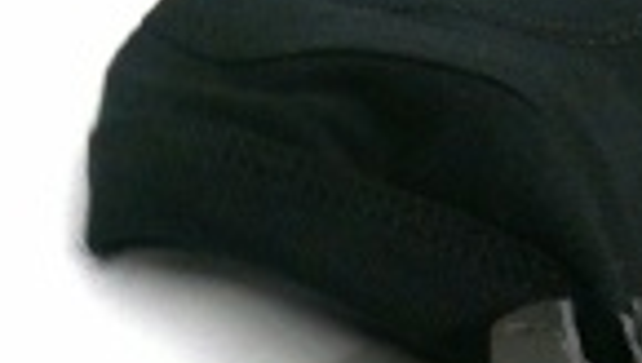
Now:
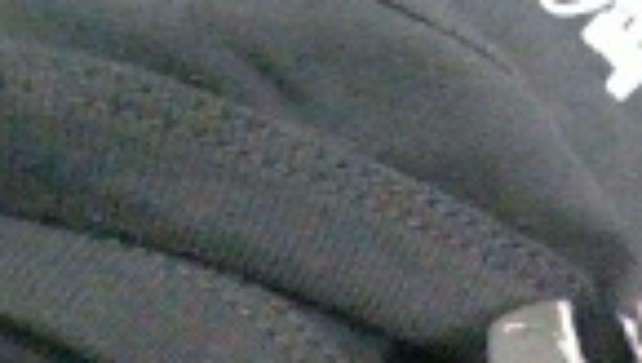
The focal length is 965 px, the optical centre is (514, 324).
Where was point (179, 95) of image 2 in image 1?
moved
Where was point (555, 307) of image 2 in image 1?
moved
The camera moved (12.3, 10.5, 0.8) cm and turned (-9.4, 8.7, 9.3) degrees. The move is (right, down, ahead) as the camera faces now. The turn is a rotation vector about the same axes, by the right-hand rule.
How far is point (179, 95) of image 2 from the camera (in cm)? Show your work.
Same point in image 1: it moved, so can't triangulate
Estimated depth ≈ 9.8 cm
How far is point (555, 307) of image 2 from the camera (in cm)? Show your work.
Same point in image 1: it moved, so can't triangulate
Estimated depth ≈ 10.6 cm
